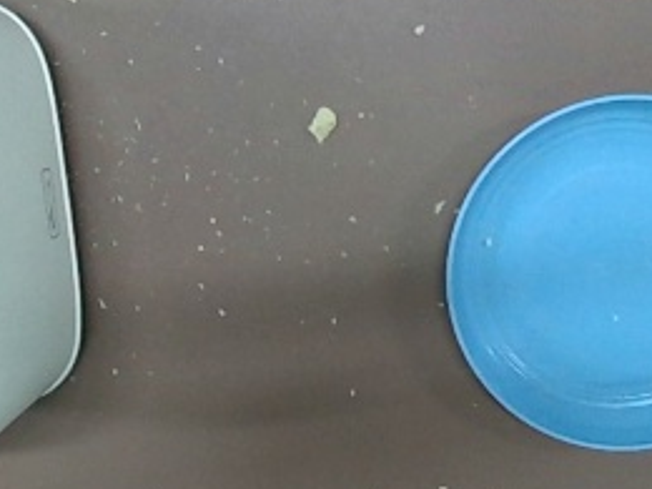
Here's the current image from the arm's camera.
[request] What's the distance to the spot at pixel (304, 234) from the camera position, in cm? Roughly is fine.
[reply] Looks like 56 cm.
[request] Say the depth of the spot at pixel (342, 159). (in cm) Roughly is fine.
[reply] Roughly 55 cm.
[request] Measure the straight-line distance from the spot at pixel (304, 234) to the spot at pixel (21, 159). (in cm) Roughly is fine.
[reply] Looks like 16 cm.
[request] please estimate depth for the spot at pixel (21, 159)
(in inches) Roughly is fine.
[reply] The spot at pixel (21, 159) sits about 19 in away.
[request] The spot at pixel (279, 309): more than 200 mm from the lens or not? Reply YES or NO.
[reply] YES
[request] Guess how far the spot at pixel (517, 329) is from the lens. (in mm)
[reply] I'd say 557 mm.
